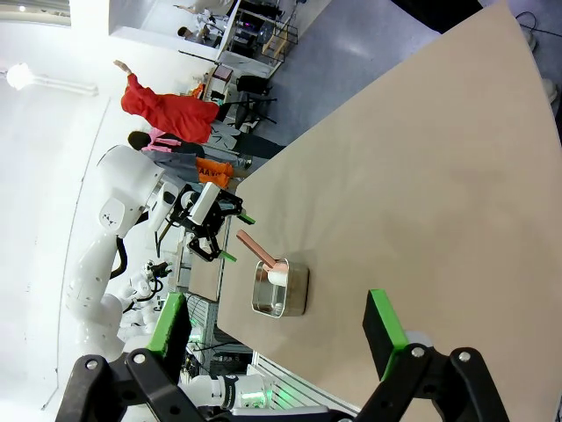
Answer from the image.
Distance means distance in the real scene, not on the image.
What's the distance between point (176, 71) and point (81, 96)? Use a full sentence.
The vector from point (176, 71) to point (81, 96) has a length of 1.794 metres.
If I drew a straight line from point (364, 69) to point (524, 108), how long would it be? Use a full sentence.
The real-world distance between point (364, 69) and point (524, 108) is approximately 2.113 metres.
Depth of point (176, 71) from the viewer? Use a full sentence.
From where the picture was taken, point (176, 71) is about 4.126 metres away.
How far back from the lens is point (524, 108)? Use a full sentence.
The depth of point (524, 108) is 0.286 metres.
